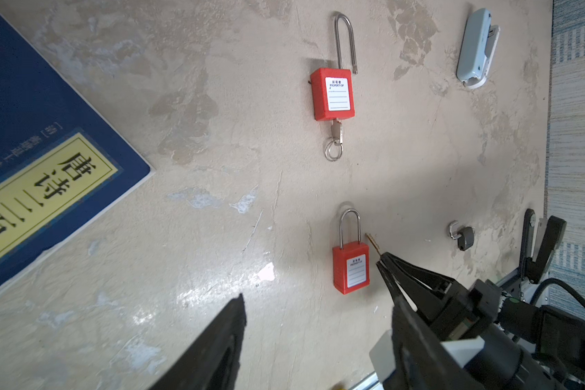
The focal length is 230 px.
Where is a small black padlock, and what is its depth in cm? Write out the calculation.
Pixel: (464, 235)
Endpoints: (453, 221), (471, 246)
Span in pixels = sqrt((471 - 453)^2 + (246 - 221)^2) = 31 px
True span: about 5.2 cm
Distance = focal length * true span / span in pixels = 230 * 5.2 / 31 = 38.6 cm
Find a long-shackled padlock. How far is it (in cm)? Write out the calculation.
Pixel: (330, 81)
Endpoints: (311, 85), (352, 88)
Span in pixels = sqrt((352 - 311)^2 + (88 - 85)^2) = 41 px
True span: about 4.2 cm
Distance = focal length * true span / span in pixels = 230 * 4.2 / 41 = 23.6 cm
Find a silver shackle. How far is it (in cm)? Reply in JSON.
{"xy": [348, 211], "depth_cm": 27.5}
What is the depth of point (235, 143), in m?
0.208
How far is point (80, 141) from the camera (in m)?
0.147
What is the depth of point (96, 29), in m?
0.158
